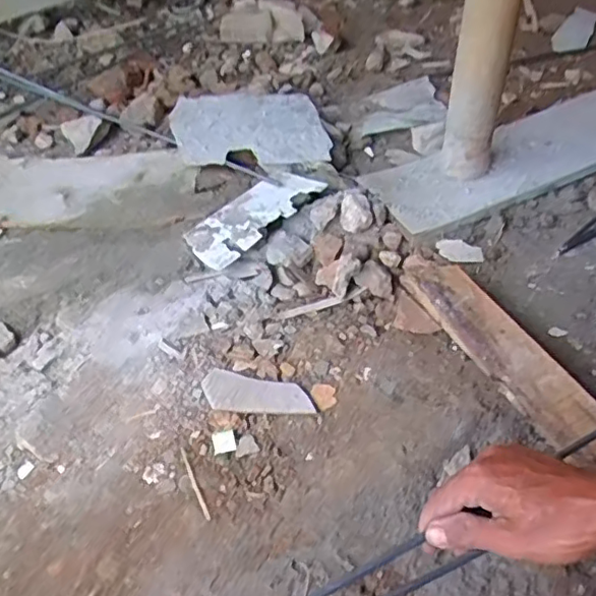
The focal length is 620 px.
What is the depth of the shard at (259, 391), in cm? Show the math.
Endpoints: (201, 388), (312, 401)
Actual size ≈ 12.4 cm
Size in pixels = √((312 - 201)² + (401 - 388)²) = 112 px
Depth = focal length × actual size / size in pixels = 620 × 12.4 / 112 = 68.6 cm
